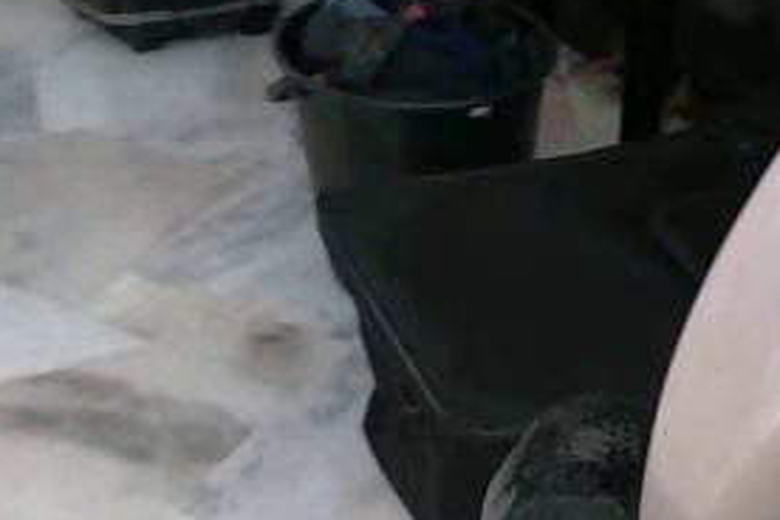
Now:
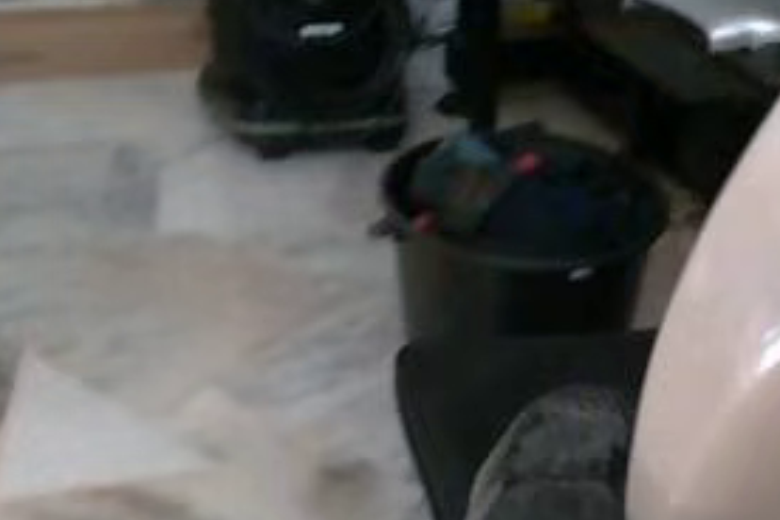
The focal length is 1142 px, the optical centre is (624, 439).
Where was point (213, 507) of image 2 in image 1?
[151, 379]
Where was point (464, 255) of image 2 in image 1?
[365, 104]
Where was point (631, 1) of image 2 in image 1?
out of view
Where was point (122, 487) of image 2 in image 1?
[58, 373]
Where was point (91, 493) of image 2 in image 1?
[28, 379]
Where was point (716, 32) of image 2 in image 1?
out of view
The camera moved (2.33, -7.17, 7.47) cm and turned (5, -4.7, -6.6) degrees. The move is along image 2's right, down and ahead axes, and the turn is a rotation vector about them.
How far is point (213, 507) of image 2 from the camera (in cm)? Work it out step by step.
Same point in image 1: (151, 379)
Lens distortion: small
Without the rotation = (151, 379) rotated by (-5, 4.7, 6.6) degrees = (262, 432)
Parallax in y = 432 - 507 = -75 px
Pixels from centre = 432 - 439 = -7 px
Depth = (focal length * move down - pixels from centre * move ahead) / parallax = (1142 * (-7.17) - (-7) * 7.47) / (-75) = (-8188.14 - (-52.29)) / (-75) = -8135.85 / (-75) = 108.5 cm
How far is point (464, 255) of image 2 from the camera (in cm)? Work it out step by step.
Same point in image 1: (365, 104)
Lens distortion: small
Without the rotation = (365, 104) rotated by (-5, 4.7, 6.6) degrees = (499, 192)
Parallax in y = 192 - 255 = -63 px
Pixels from centre = 192 - 439 = -247 px
Depth = (focal length * move down - pixels from centre * move ahead) / parallax = (1142 * (-7.17) - (-247) * 7.47) / (-63) = (-8188.14 - (-1845.09)) / (-63) = -6343.05 / (-63) = 100.7 cm
